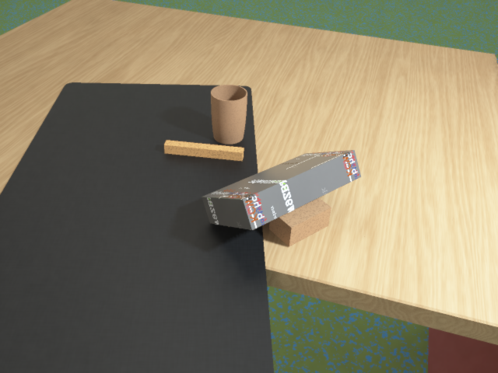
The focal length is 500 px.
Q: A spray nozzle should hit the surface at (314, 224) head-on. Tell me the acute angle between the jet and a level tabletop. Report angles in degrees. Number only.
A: 0
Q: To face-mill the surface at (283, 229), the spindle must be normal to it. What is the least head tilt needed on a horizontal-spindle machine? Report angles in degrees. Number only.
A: 0
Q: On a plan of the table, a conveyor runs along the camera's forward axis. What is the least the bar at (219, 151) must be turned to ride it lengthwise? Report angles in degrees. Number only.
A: 85
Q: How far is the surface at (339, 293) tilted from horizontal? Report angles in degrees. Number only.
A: 90
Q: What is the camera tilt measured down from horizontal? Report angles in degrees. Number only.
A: 37
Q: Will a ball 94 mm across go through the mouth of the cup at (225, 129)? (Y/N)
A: N
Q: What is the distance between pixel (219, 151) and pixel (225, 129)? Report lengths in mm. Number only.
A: 38
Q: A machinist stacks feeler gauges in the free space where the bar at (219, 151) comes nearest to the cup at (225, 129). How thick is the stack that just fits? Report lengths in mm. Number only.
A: 24
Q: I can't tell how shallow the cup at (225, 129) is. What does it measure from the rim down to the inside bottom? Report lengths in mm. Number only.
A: 67
